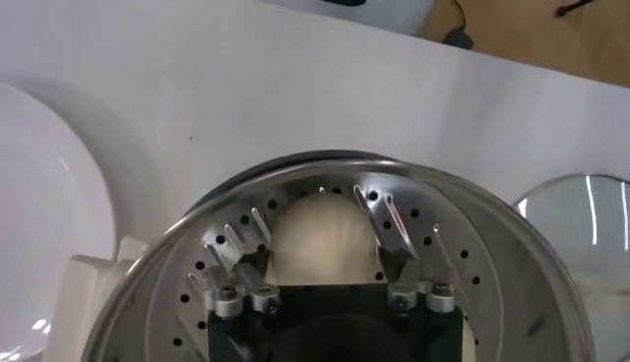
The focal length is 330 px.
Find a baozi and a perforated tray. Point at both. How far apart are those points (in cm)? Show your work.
Baozi: at (320, 237), depth: about 23.4 cm
Perforated tray: at (463, 267), depth: about 25.6 cm
Offset in the image plane: about 11.7 cm
Depth offset = 25.6 - 23.4 = 2.2 cm
Straight-line distance = sqrt(offset in the image plane^2 + depth offset^2) = sqrt(11.7^2 + 2.2^2) = 11.9 cm
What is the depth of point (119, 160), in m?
0.363
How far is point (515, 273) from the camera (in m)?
0.236
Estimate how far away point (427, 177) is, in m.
0.172
